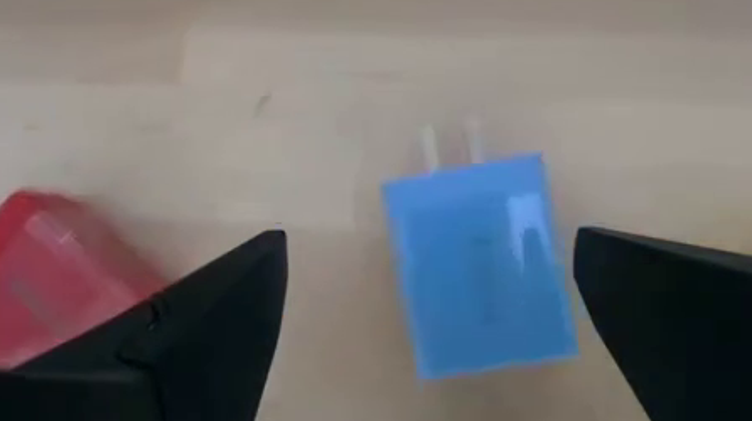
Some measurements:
1. Suppose the blue plug-in block at (469, 216) is pushed on its left side, camera view. Does it slide toward the red plug block at (46, 275)?
(a) no (b) yes
(a) no
2. Hand placement for shoving the red plug block at (46, 275) toward the gripper: left or right side of it, from the camera's view?
(a) right (b) left
(b) left
